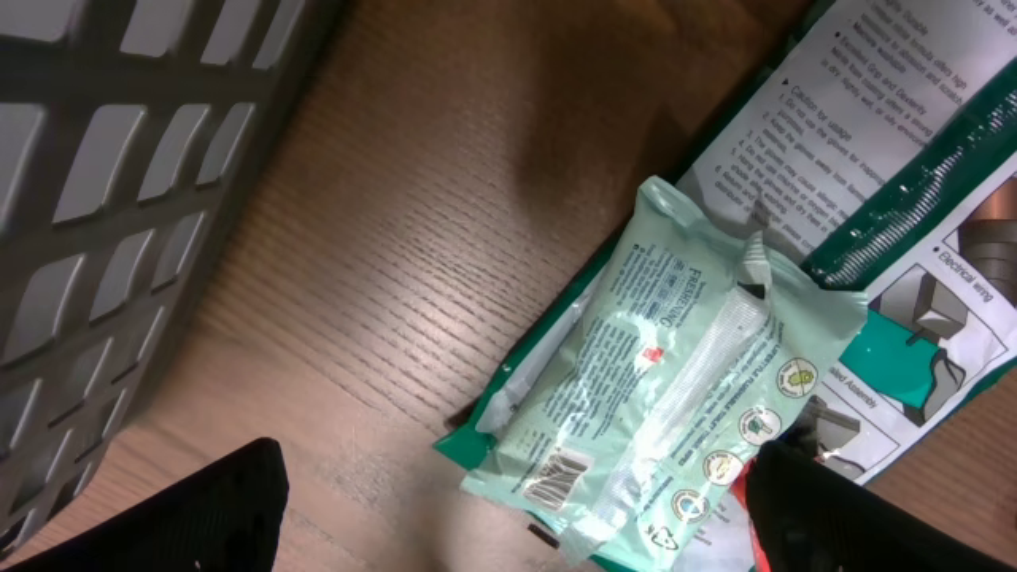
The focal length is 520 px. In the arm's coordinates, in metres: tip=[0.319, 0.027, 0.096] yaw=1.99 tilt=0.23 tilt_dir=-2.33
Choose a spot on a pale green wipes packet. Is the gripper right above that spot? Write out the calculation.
Pale green wipes packet: at (676, 382)
Where the gripper would land: (535, 306)
Error right in the picture ≈ 0.047 m
Error up in the picture ≈ -0.014 m
Picture right, in the arm's axes = (cos(yaw), sin(yaw)) = (cos(1.99), sin(1.99)) = (-0.407, 0.913)
Picture up, in the arm's axes = (-sin(yaw), cos(yaw)) = (-0.913, -0.407)
Move = error right × picture right + error up × picture up = 0.047 × (-0.407, 0.913) + (-0.014) × (-0.913, -0.407) = (-0.006, 0.049) m
Goal = tip + move = (0.319, 0.027) + (-0.006, 0.049) = (0.313, 0.076) m
Length of the move = √((-0.006)² + 0.049²) = 0.049 m
Lined up (within 0.02 m)? 0.049 ≥ 0.02, so no
